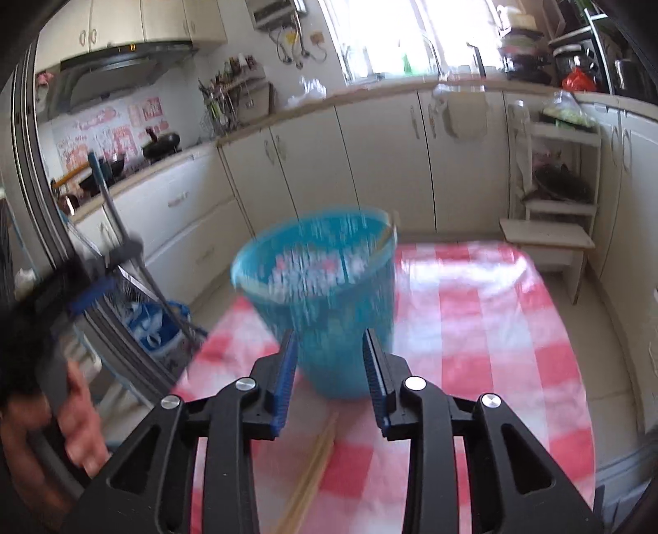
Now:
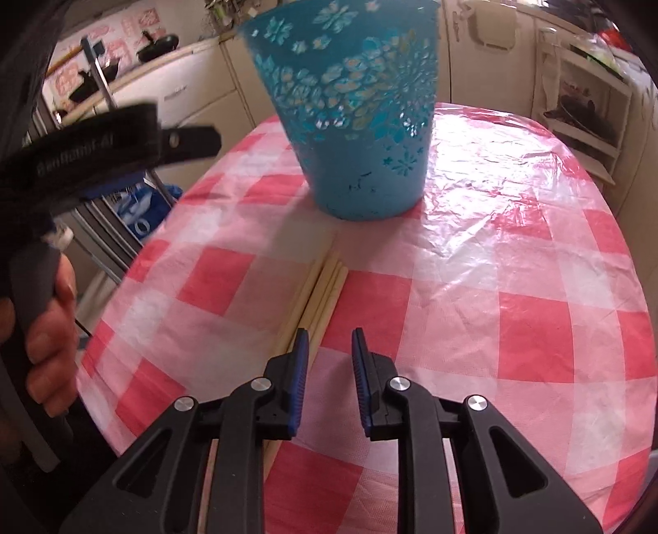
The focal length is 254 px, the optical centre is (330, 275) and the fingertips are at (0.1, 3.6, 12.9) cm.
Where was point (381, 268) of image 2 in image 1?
[355, 438]
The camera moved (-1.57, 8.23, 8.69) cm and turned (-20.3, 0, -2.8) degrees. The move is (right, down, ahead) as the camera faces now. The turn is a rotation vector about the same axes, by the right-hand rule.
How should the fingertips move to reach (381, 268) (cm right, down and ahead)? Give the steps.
Same point in image 1: (355, 438)
Lens distortion: too large to triangulate
Depth by eye ≈ 16.0 cm
Right of the camera = (x - centre x) * depth / focal length = (381 - 330) * 16.0 / 254 = 3.2 cm
Down from the camera = (y - centre y) * depth / focal length = (268 - 275) * 16.0 / 254 = -0.4 cm
Offset = (right, down, depth) - fingertips = (3.2, -0.4, 16.0) - (0.1, 3.6, 12.9) = (3.1, -4.0, 3.1) cm
Between the fingers? no
